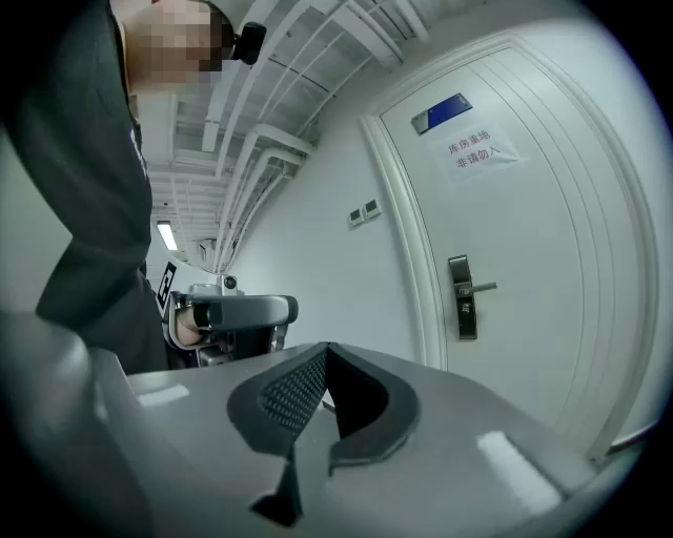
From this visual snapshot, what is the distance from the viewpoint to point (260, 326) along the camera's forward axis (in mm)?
119

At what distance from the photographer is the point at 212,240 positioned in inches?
122.49

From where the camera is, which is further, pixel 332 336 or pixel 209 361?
pixel 332 336

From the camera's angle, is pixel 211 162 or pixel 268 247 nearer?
pixel 211 162

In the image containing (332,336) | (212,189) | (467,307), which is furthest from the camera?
(212,189)

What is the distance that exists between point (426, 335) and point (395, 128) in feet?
3.46

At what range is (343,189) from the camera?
0.96m

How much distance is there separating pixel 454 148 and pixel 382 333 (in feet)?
3.14

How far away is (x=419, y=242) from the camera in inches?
25.48

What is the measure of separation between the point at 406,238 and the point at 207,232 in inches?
141.56

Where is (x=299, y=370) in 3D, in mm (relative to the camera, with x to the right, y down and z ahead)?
(-19, 54, 74)

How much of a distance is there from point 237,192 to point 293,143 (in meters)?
0.94

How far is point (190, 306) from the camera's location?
12.4 centimetres

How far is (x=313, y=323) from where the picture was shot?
125.3cm

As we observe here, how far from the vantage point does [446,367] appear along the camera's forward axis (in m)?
0.57

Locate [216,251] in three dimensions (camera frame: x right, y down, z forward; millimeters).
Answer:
(-2634, -341, 3040)

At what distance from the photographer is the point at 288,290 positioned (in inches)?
60.57

